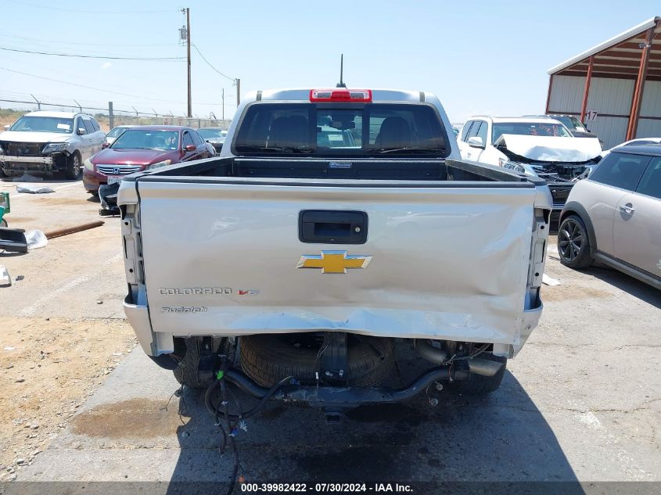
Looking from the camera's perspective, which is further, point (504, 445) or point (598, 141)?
point (598, 141)

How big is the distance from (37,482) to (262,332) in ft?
5.26

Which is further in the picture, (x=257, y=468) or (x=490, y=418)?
(x=490, y=418)

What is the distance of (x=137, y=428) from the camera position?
11.7 feet

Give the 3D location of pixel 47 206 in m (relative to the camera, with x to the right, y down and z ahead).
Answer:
(-6.30, -0.91, 11.81)

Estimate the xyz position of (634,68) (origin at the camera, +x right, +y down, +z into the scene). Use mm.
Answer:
(15917, -9394, 27844)

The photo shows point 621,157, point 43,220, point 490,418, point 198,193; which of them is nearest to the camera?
point 198,193

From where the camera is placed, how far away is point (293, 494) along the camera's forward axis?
2.97 meters

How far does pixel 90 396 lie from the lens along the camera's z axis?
3.96 m

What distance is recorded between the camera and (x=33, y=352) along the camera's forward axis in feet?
15.2

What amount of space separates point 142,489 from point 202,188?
1.75m

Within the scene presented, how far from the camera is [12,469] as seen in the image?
10.2 ft

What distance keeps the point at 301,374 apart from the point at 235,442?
33.5 inches

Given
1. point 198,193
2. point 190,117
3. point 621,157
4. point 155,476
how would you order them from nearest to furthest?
point 198,193, point 155,476, point 621,157, point 190,117

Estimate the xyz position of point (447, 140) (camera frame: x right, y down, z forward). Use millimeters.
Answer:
(1015, -927, 4594)

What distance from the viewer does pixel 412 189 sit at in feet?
8.50

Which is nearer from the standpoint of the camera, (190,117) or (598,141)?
(598,141)

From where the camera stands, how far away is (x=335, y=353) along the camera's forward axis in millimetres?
2926

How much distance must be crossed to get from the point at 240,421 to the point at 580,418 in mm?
2488

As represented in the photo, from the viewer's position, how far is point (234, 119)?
4.77 m

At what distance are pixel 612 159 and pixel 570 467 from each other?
5171 millimetres

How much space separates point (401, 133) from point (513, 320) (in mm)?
2441

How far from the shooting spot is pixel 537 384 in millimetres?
4293
